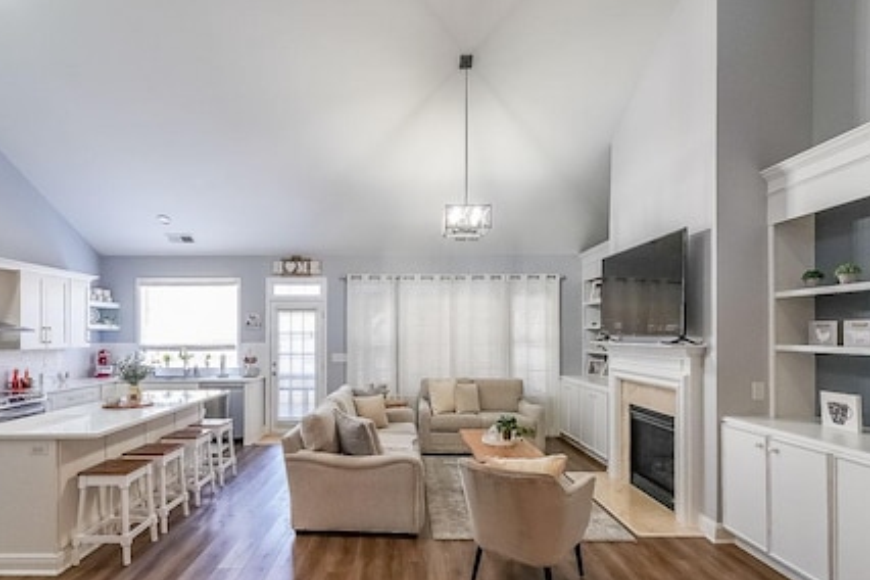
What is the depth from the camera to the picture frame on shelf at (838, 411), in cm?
318.6
